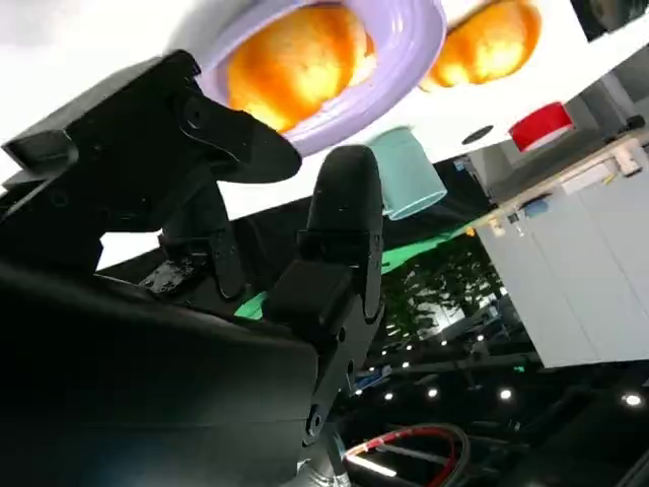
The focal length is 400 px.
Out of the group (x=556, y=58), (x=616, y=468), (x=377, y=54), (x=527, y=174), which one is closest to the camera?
(x=377, y=54)

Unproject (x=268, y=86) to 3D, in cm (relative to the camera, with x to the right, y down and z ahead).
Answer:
(-3.2, -9.1, 22.5)

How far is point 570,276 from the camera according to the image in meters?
2.262

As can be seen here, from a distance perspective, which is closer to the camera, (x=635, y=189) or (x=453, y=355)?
(x=635, y=189)

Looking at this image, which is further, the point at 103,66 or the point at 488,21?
the point at 488,21

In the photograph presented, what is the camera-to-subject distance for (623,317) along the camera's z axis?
2101 millimetres

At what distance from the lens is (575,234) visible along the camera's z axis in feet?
7.016

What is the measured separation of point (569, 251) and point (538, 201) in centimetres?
33.4

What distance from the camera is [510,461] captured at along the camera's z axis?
11.264ft

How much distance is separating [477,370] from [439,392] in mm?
527

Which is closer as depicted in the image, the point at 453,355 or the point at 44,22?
the point at 44,22

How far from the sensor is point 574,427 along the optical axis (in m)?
3.340

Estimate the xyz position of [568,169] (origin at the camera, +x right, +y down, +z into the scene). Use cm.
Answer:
(108.1, -34.4, 174.9)

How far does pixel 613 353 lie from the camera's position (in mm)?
2229

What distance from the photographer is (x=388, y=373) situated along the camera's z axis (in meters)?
5.061

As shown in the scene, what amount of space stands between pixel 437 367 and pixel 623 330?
2.813 meters

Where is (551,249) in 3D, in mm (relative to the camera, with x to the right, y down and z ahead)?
(1315, 10, 2294)

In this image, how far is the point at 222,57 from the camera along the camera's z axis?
20.6 centimetres

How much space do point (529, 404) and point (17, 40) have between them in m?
4.940

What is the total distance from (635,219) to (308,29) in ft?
7.293

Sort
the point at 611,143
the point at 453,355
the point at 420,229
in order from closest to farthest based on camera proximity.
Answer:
the point at 420,229, the point at 611,143, the point at 453,355

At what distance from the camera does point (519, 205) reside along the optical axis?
220.0 centimetres

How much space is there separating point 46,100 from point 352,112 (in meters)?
0.234
